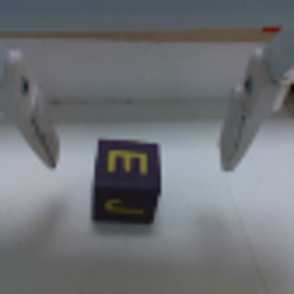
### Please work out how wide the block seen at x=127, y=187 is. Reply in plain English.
Measured across, the block seen at x=127, y=187 comes to 3.2 cm.

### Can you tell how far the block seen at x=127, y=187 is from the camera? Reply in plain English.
Measured from the camera, the block seen at x=127, y=187 is 18.5 cm away.

